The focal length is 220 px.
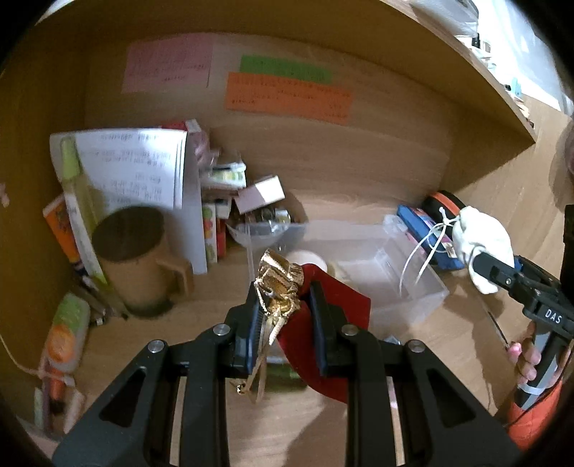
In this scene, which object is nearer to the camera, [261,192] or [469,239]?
[469,239]

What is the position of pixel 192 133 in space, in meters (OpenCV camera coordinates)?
(-0.125, -0.132, 0.252)

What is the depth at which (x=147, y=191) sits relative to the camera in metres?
0.175

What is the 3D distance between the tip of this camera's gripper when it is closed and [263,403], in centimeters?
15.2

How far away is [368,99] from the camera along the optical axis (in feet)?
1.059

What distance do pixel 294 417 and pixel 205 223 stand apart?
0.255 metres

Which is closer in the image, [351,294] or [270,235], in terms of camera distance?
[351,294]

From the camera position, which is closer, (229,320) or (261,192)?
(229,320)

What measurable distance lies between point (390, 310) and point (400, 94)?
380mm

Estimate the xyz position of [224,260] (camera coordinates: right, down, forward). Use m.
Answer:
(-0.100, 0.043, 0.339)

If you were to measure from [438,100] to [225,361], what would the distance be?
553mm

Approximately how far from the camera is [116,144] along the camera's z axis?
0.486 feet

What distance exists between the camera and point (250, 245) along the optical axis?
267 mm

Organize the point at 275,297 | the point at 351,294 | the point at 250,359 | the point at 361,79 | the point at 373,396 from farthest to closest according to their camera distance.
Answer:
the point at 361,79 > the point at 351,294 > the point at 275,297 > the point at 250,359 > the point at 373,396

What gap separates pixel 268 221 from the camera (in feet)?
1.101

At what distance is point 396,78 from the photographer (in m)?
0.299

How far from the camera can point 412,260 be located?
0.313 metres

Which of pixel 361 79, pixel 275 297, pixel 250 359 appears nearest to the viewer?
pixel 250 359

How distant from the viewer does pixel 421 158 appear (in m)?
0.417

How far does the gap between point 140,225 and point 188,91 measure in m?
0.213

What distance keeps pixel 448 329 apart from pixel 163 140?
18.14 inches

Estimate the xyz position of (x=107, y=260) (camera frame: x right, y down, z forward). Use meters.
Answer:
(-0.173, 0.026, 0.160)

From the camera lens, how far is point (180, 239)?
267 mm

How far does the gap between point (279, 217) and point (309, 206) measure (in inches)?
3.97

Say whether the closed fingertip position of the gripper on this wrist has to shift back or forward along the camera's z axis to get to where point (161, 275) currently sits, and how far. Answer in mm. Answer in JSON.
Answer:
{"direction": "forward", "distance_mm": 78}

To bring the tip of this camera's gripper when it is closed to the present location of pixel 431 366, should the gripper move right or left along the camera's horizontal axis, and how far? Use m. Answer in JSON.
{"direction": "right", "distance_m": 0.048}

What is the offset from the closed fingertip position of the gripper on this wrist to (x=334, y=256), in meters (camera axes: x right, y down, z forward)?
(0.081, 0.005, 0.243)
